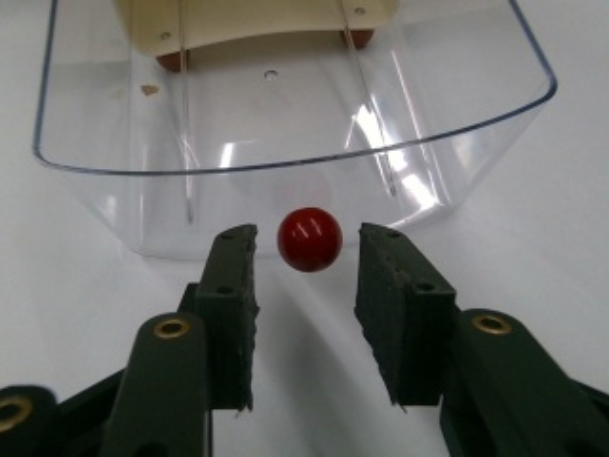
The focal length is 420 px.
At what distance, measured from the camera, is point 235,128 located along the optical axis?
18.0 cm

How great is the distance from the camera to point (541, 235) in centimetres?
14.7

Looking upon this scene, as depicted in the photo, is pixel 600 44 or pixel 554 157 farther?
pixel 600 44

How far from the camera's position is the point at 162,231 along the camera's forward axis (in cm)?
14.7

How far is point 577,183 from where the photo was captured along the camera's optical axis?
160 mm

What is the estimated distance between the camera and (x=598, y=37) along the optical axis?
0.705ft

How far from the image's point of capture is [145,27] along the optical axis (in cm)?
18.6

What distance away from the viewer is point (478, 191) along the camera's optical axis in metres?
0.16

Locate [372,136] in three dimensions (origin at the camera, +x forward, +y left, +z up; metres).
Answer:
(0.176, -0.028, 0.039)

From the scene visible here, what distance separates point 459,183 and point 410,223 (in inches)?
0.91

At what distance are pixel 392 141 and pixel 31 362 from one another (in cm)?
15.3

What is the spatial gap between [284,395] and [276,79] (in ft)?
0.48

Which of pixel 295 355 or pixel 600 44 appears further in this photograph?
pixel 600 44

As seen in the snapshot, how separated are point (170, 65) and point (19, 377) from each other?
149 millimetres

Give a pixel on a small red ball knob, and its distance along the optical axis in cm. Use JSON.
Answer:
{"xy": [309, 237], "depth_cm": 9.3}

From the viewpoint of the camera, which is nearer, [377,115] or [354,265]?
[354,265]

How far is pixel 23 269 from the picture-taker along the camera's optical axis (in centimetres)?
14.0

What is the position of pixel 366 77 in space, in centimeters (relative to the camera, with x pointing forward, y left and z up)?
(19.9, -2.9, 7.2)
